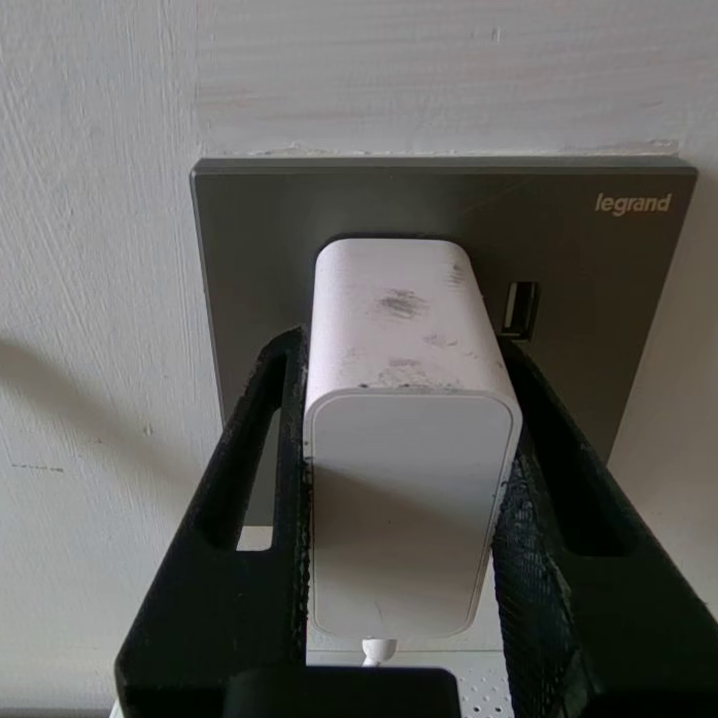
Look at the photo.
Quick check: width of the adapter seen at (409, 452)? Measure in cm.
3.0 cm
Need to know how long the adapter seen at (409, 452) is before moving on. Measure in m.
0.071 m
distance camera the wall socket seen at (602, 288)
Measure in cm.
12.7 cm
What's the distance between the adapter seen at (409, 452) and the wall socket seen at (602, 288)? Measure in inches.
2.3 in
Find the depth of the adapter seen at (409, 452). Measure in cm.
9.4 cm
